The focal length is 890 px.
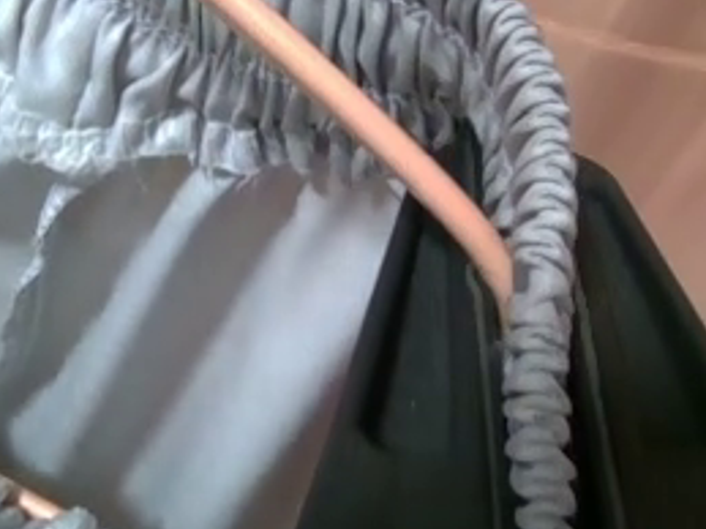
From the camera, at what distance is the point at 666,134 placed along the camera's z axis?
0.655 metres

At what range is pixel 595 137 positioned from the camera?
68.8cm

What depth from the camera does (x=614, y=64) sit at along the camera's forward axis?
2.113 feet

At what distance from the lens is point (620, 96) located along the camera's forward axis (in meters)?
0.656

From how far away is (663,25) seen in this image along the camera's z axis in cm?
60.9

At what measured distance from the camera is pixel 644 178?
2.249 ft

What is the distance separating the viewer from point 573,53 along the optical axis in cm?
66.0
